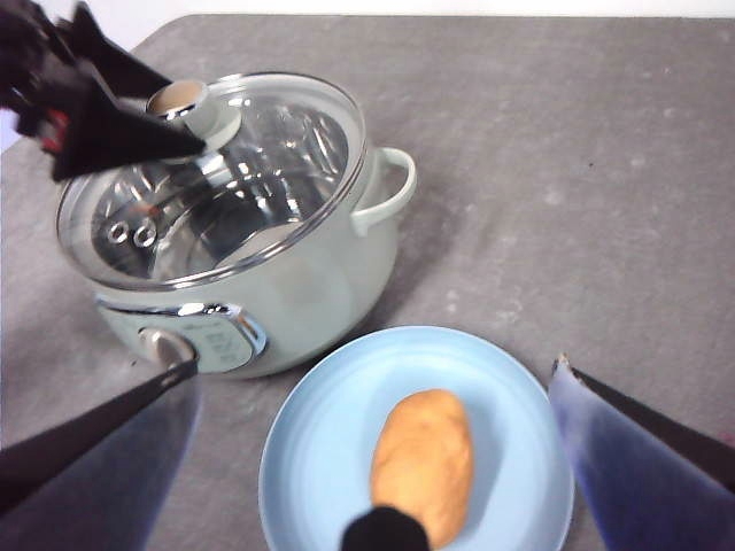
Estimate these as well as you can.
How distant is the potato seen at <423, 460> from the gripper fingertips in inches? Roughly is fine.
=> 7 in
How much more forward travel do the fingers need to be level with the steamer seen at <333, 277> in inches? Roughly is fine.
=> 9 in
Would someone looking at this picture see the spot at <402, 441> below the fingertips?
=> yes
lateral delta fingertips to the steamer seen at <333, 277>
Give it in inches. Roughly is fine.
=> left: 1 in
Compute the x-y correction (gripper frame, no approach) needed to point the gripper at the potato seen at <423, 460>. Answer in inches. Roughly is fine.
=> right: 1 in / down: 5 in
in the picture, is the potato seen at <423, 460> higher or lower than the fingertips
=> lower
